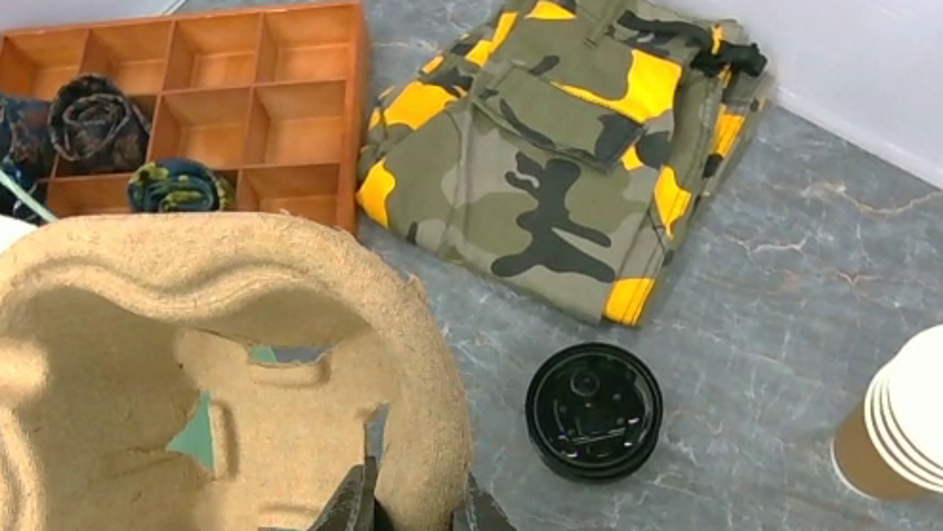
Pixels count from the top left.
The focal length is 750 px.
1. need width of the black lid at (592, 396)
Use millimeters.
89
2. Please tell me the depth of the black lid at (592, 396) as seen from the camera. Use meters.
0.516
